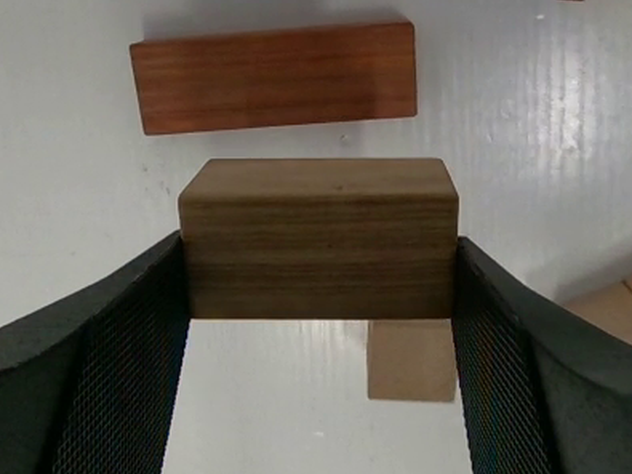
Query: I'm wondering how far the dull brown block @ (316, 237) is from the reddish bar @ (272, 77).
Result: It's about 80mm.
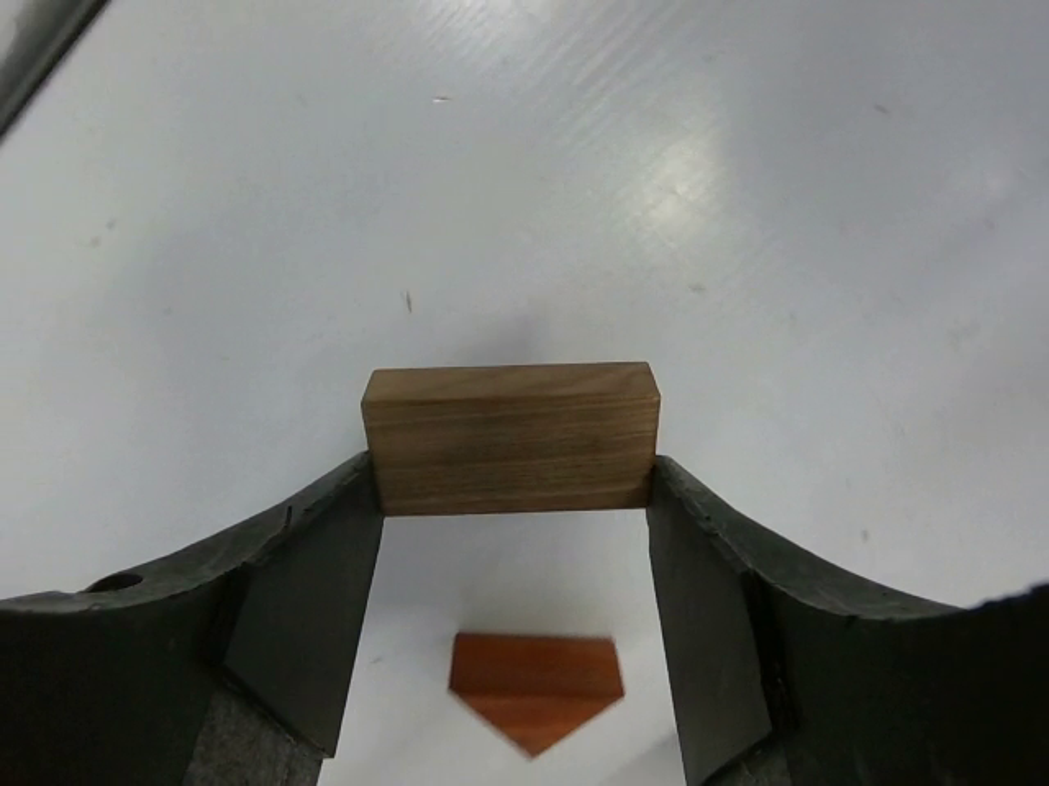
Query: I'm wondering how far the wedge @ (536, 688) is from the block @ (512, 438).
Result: It's about 126mm.
